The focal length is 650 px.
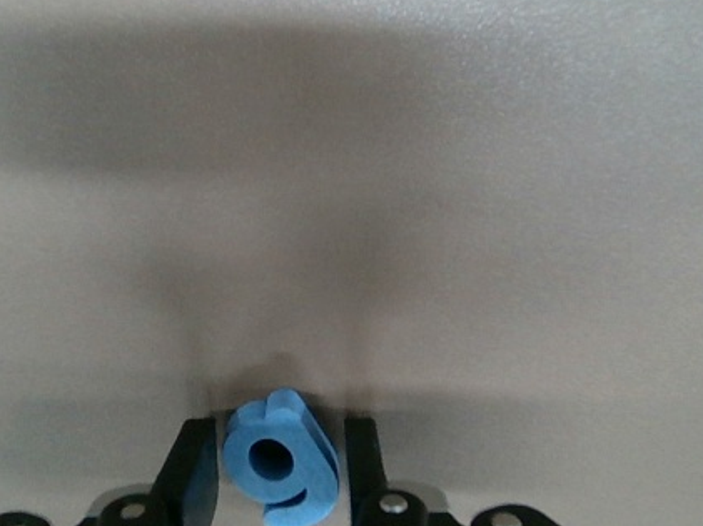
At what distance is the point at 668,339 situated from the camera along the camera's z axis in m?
0.153

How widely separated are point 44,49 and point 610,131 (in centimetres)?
12.0

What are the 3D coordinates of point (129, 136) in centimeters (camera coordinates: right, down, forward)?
(-4.8, -2.7, 13.5)

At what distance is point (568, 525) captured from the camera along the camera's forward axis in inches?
6.70

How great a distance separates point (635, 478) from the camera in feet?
0.544

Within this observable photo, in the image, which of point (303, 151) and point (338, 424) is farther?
point (338, 424)

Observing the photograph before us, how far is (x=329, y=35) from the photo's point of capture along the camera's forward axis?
0.129 metres

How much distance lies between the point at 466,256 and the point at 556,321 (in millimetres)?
27

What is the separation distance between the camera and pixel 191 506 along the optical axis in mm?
132

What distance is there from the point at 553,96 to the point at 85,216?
4.10 inches

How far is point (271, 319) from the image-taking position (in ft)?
0.491

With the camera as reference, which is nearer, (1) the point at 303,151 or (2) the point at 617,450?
(1) the point at 303,151

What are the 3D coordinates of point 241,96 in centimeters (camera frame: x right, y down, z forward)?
(-2.3, -3.5, 13.3)

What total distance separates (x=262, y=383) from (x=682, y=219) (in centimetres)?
10.1

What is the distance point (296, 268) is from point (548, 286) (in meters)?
0.057

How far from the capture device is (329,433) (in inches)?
6.30

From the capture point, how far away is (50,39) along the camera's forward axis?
0.128 m

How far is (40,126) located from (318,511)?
0.107 meters

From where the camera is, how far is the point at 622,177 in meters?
0.140

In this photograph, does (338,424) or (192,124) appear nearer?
(192,124)

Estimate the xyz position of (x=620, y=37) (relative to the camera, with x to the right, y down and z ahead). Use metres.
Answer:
(0.055, -0.046, 0.130)
